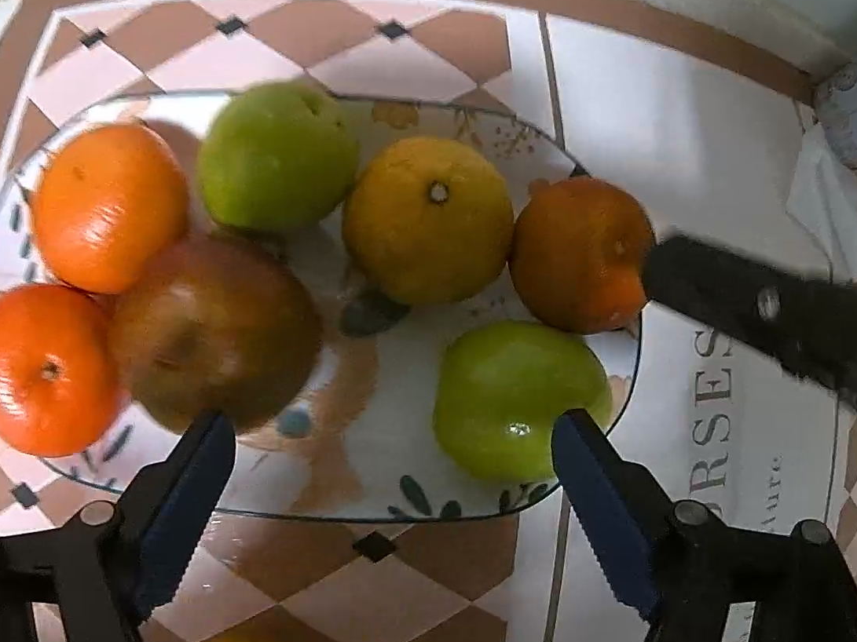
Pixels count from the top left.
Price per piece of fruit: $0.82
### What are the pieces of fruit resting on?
An oval patterned plate

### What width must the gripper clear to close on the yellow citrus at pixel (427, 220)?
To fit around the yellow citrus at pixel (427, 220), the fingers should spread 2.1 in.

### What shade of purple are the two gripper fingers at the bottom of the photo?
They aren't purple; they're black and dark blue.

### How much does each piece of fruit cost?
Each piece of fruit costs $0.82.

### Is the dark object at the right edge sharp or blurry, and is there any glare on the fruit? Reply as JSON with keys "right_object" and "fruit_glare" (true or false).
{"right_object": "blurry", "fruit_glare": true}

